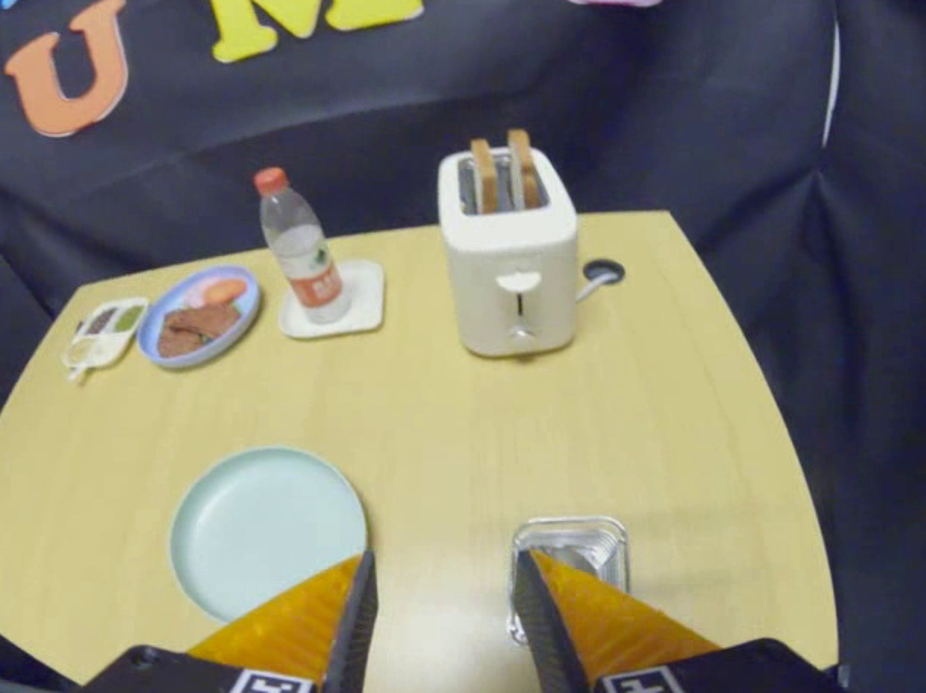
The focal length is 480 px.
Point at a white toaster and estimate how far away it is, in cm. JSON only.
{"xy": [510, 258], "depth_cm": 39.5}
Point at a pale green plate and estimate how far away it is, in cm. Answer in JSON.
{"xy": [265, 527], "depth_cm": 39.8}
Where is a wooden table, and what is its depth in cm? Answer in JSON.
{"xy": [435, 405], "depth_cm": 48.0}
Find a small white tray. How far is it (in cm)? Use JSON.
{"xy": [106, 336], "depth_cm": 61.1}
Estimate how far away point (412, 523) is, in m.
0.393
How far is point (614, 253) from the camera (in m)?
0.604
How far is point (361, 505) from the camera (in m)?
0.389
